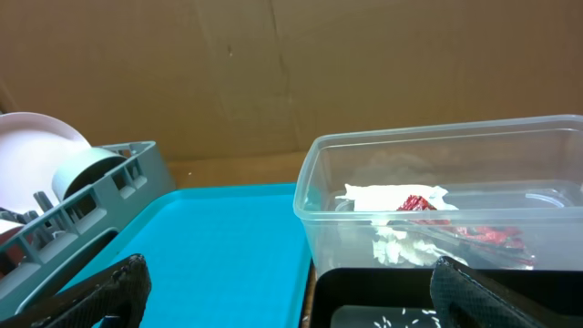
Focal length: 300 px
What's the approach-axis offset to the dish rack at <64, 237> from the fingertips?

Approximately 23.2 cm.

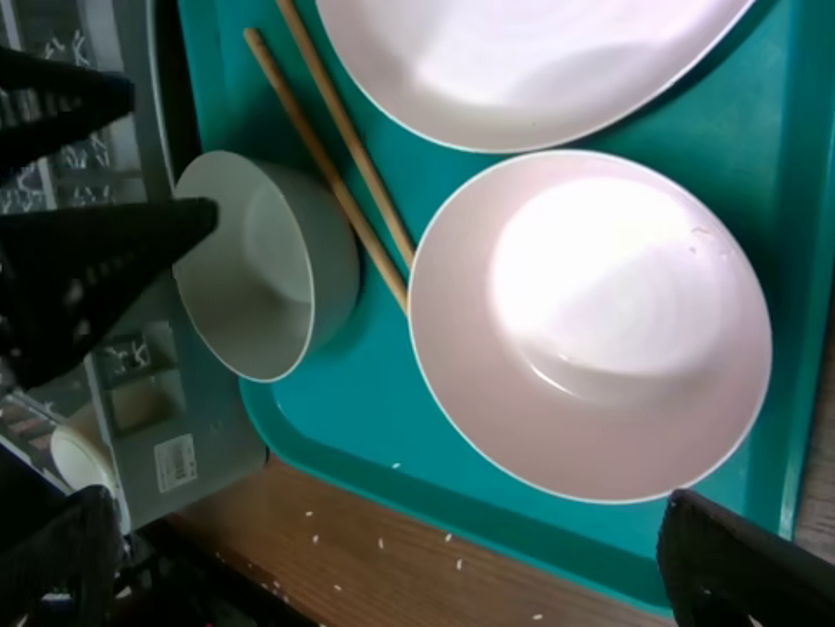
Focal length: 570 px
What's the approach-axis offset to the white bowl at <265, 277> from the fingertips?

Approximately 24.9 cm.

